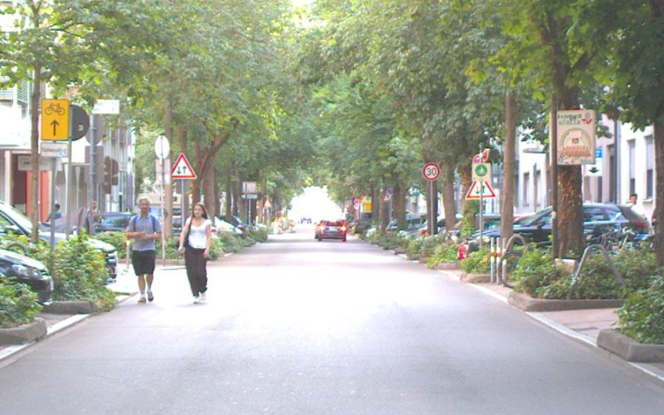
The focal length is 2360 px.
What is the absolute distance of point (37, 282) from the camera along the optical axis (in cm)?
3293

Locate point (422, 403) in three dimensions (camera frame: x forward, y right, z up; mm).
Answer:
(20102, 773, -1658)

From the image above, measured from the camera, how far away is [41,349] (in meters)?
28.3

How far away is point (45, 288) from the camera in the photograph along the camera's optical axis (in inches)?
1289

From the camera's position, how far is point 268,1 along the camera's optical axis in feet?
223

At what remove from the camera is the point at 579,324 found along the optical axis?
110ft

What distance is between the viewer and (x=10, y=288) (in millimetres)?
28592

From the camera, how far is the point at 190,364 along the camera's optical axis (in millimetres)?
25259

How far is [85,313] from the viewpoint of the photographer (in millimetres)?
34846

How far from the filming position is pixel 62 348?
28.4 metres
